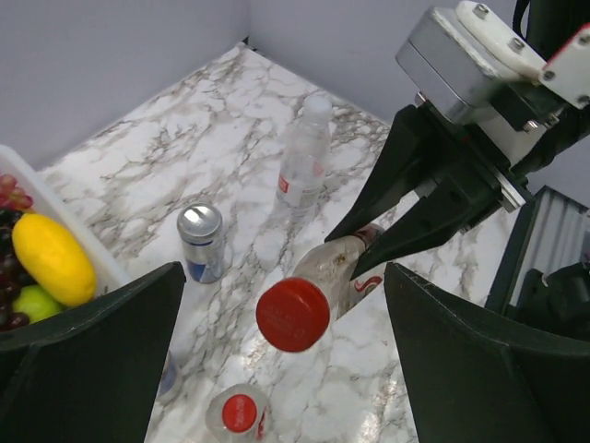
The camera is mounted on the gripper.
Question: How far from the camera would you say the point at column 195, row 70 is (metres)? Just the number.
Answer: 0.769

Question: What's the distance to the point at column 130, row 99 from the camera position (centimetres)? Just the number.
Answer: 66.7

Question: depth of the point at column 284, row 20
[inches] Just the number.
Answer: 31.3

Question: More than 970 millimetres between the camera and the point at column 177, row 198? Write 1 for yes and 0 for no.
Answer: 0

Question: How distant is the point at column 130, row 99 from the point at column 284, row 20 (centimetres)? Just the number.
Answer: 37.9

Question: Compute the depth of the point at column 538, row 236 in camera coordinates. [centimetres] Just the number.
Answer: 66.5

